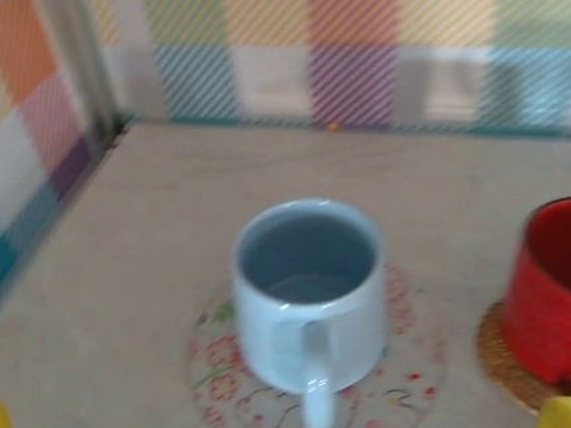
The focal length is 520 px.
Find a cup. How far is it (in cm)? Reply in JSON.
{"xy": [307, 262], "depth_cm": 37.6}
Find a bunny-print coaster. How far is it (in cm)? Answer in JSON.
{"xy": [251, 415], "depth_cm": 32.9}
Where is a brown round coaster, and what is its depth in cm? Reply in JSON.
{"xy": [529, 390], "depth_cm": 32.0}
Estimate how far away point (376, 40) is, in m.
0.520
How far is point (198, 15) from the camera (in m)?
0.541
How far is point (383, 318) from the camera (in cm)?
33.1
